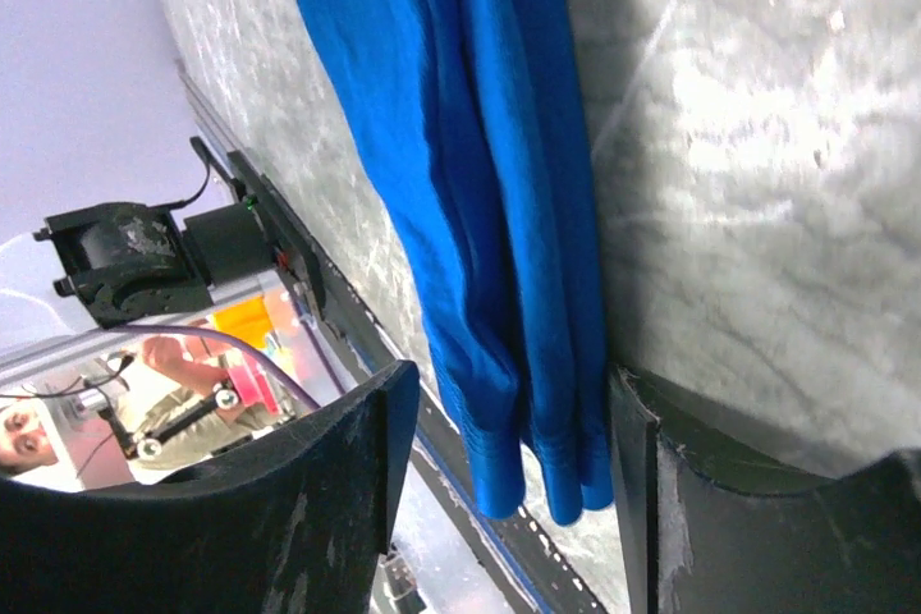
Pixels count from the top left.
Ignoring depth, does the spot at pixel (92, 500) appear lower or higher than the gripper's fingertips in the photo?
The spot at pixel (92, 500) is lower in the photo.
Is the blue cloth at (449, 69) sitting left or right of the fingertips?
Looks like left.
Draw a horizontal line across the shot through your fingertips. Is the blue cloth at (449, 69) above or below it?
The blue cloth at (449, 69) appears above the fingertips in the shot.
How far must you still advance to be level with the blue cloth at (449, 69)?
About 2.9 centimeters along the axis.
